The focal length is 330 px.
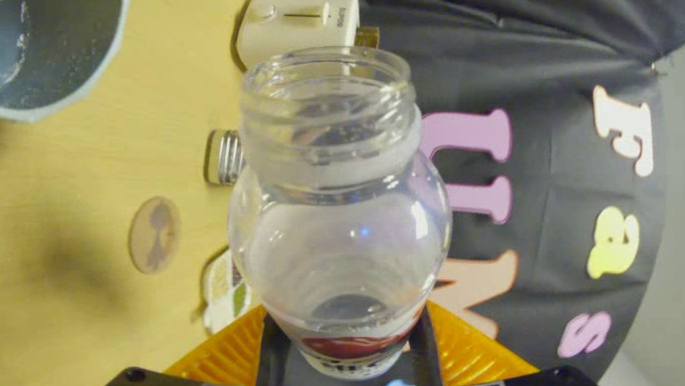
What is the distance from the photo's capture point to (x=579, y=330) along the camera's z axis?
73.5 centimetres

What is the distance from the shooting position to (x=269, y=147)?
0.06m

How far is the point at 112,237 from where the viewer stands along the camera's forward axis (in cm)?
22.4

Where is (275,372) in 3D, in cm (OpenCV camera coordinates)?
(-2.2, 6.8, 9.1)

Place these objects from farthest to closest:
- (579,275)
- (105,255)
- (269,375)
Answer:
(579,275)
(105,255)
(269,375)

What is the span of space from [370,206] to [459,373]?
6.9 centimetres

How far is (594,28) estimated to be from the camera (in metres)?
0.71

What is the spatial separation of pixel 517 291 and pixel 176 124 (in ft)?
2.88

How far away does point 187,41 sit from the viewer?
28.8 centimetres

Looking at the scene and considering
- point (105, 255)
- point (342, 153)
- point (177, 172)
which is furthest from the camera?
point (177, 172)

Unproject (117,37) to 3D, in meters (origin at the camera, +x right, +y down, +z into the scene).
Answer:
(-0.183, -0.139, 0.187)

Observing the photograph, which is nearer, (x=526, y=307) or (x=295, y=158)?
(x=295, y=158)

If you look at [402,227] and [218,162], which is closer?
[402,227]

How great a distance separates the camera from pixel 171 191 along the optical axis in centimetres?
31.0

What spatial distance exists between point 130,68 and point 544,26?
1122mm

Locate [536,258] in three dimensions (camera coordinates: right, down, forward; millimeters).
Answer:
(523, 212, 764)

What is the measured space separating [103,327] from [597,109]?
1257mm

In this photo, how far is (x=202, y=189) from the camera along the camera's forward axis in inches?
14.57

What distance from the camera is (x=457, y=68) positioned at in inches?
32.46

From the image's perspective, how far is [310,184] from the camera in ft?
0.22

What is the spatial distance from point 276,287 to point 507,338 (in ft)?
3.04

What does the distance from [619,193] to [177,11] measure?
118.5 centimetres

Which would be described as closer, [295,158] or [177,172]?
[295,158]
